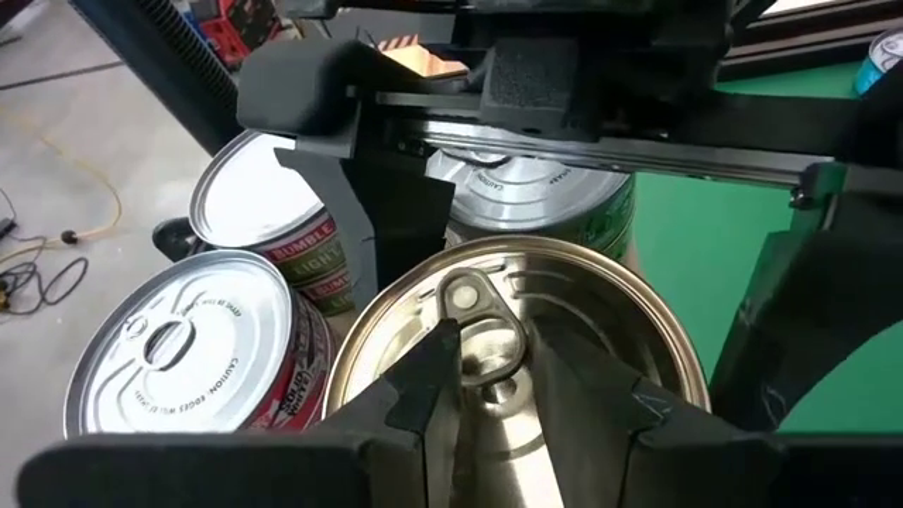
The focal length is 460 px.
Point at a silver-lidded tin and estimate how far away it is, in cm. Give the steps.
Location: (199, 350)
Edge pixels: (90, 344), (328, 337)
Apparent span = √((328 - 90)² + (344 - 337)²) = 238 px
True span ≈ 7.9 cm
Distance from the camera = focal length × true span / apparent span = 460 × 7.9 / 238 = 15.3 cm
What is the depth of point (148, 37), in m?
0.772
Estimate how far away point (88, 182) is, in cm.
214.5
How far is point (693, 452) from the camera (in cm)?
4.6
